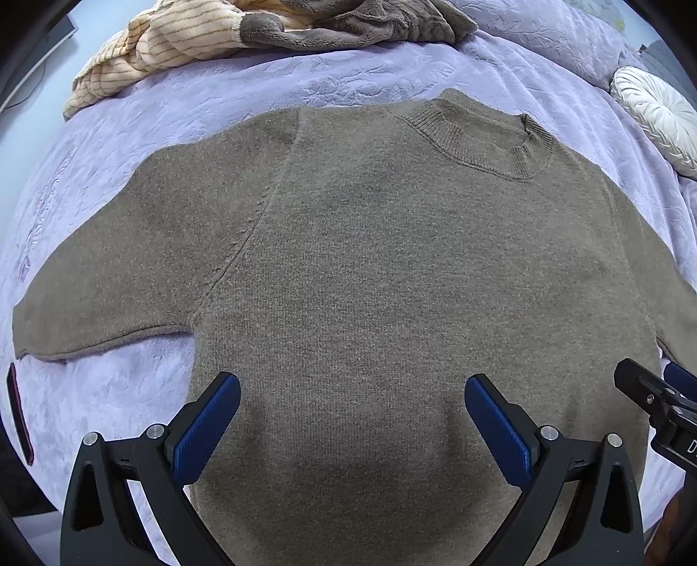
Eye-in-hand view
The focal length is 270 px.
Tell me if the bed at (349, 74) is farther away than the surface at (509, 208). (Y/N) Answer: Y.
The surface at (421, 259) — depth? Roughly is fine. Tell me briefly. Answer: The camera is 16 cm from the surface at (421, 259).
Next, the distance between the surface at (475, 415) and the surface at (433, 101). Roughly is fine. Tell me briefly. Answer: approx 23 cm
